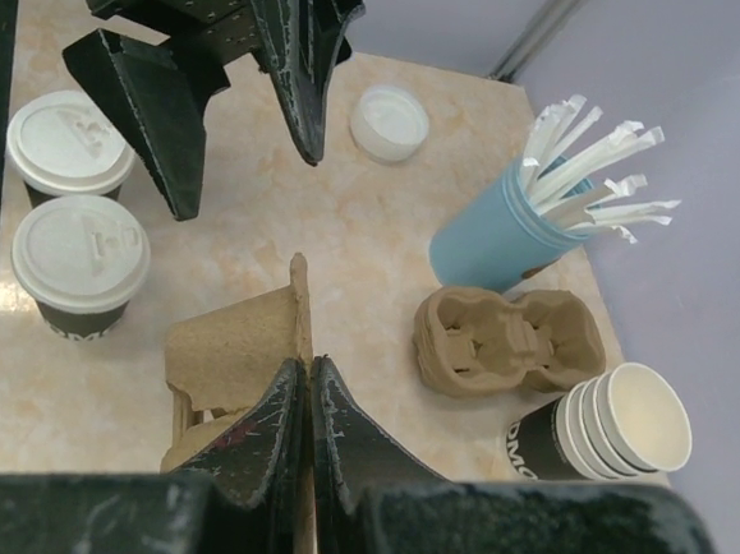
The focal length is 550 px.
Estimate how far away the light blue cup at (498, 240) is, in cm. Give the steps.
Actual size ≈ 9.7 cm
Edge pixels: (467, 207), (531, 275)
Apparent size = √((531 - 467)² + (275 - 207)²) = 93 px
Distance from the camera = focal length × actual size / apparent size = 550 × 9.7 / 93 = 57.4 cm
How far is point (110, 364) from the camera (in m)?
0.465
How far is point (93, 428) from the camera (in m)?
0.440
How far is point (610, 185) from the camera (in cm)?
51.6
